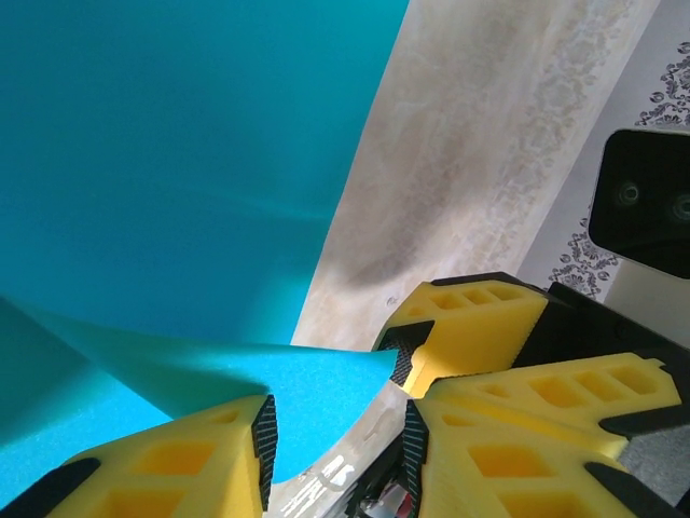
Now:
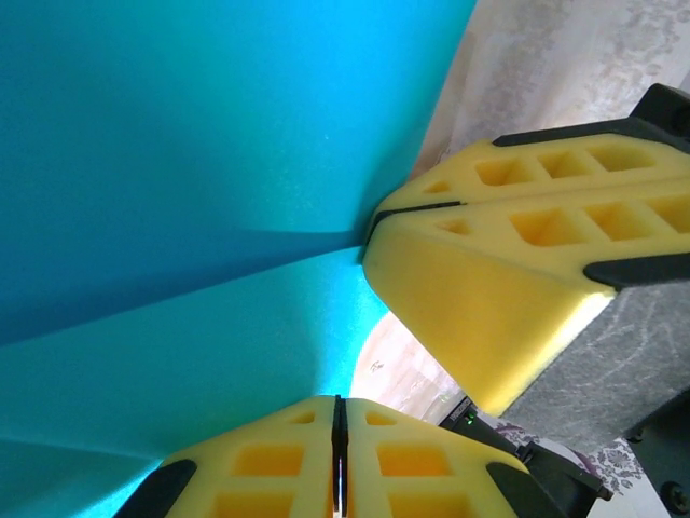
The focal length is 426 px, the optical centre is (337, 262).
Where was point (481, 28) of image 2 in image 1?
[389, 98]
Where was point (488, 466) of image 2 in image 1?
on the gripper
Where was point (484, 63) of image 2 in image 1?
[395, 121]
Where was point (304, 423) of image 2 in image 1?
on the gripper
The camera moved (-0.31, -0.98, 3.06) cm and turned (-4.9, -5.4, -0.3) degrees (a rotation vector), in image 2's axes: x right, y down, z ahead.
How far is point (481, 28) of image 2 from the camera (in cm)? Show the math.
In image 1: (389, 98)
Lens distortion: small
Without the rotation = (389, 98) rotated by (4.9, 5.4, 0.3) degrees = (434, 52)
Parallax in x = 434 - 481 = -47 px
Pixels from centre = 434 - 337 = 97 px
Depth = (focal length × move right - pixels from centre × move ahead) / parallax = (426 × (-0.31) - 97 × 3.06) / (-47) = (-132.06 - 296.82) / (-47) = -428.88 / (-47) = 9.1 cm
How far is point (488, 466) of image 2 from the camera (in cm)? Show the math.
In image 1: it moves with the camera, so can't triangulate
Depth ≈ 6.3 cm
